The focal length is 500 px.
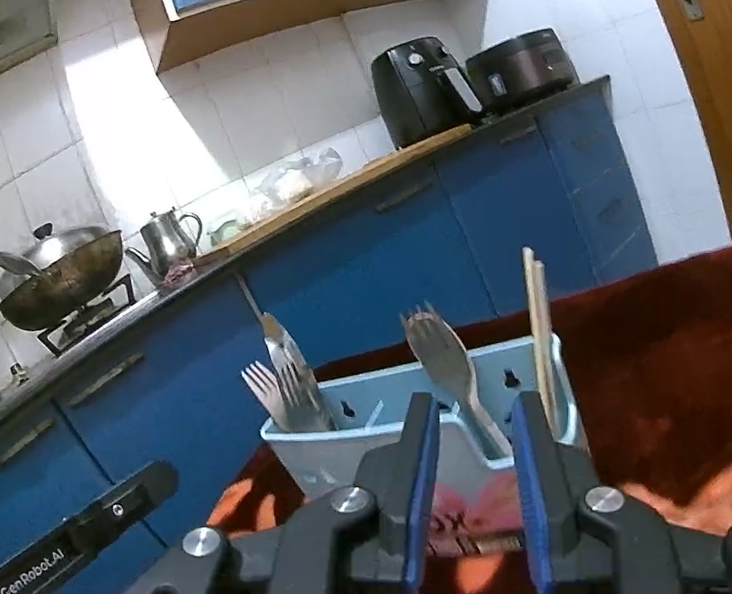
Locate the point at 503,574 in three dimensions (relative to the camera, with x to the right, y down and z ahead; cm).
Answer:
(7.2, 16.2, 24.6)

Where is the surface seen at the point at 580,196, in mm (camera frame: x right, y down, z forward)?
(589, -283, 1255)

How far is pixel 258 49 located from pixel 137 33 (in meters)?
0.373

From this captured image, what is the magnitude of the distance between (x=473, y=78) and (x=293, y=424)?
1.348 meters

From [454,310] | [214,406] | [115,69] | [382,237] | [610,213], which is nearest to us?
[214,406]

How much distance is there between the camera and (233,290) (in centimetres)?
80.5

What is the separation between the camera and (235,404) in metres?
0.804

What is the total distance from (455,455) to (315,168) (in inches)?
38.67

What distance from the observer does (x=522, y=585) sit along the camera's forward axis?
0.230 meters

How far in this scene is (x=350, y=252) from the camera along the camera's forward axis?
0.912 meters

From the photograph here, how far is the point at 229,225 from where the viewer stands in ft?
3.867

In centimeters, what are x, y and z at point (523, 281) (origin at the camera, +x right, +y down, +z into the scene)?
(37.5, -3.7, 113.6)

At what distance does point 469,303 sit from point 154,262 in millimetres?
761

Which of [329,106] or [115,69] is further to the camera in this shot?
[329,106]

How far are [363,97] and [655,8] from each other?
93.8cm

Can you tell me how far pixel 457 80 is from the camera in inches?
46.16

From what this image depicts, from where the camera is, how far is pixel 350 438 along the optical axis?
0.864 feet

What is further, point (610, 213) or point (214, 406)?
point (610, 213)

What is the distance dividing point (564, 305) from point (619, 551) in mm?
482

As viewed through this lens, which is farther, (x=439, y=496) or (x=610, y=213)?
(x=610, y=213)

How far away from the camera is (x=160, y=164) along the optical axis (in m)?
1.197

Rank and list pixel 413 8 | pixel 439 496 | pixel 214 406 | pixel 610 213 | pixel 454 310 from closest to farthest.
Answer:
pixel 439 496 < pixel 214 406 < pixel 454 310 < pixel 610 213 < pixel 413 8

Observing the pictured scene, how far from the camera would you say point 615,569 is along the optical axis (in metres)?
0.059
